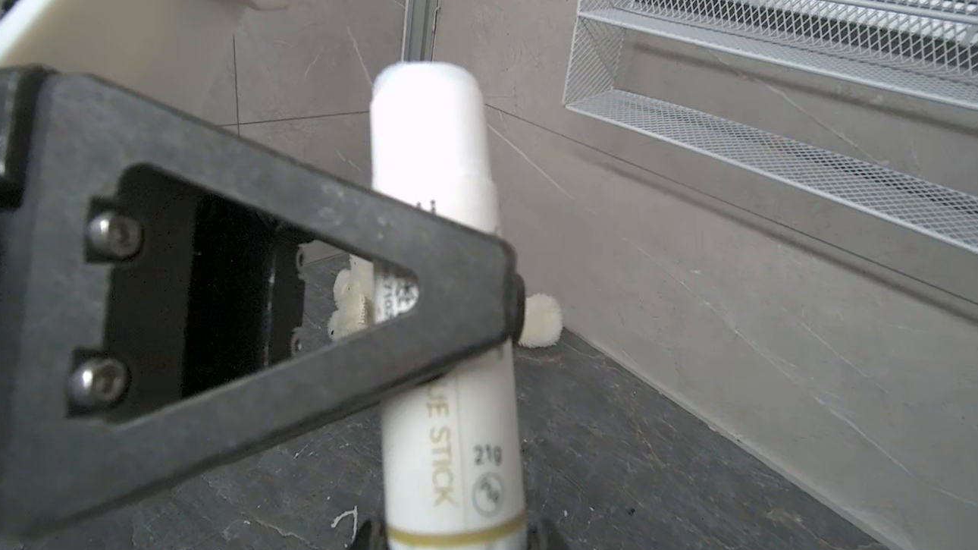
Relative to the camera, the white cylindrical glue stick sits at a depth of 8.2 centimeters.
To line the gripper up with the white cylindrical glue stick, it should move 0.1 centimeters to the left and 2.6 centimeters up.
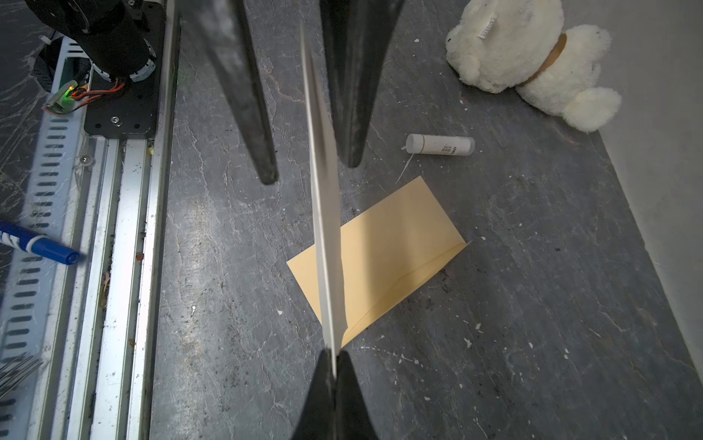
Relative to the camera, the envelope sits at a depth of 32.5 centimeters.
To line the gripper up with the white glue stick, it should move 16.8 centimeters to the right and 1.8 centimeters up.
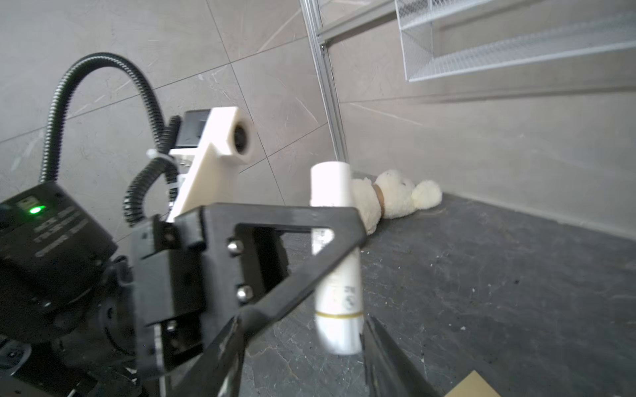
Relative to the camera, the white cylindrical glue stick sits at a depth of 10.7 centimeters.
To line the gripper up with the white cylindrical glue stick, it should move 1.8 centimeters to the right and 0.3 centimeters up.
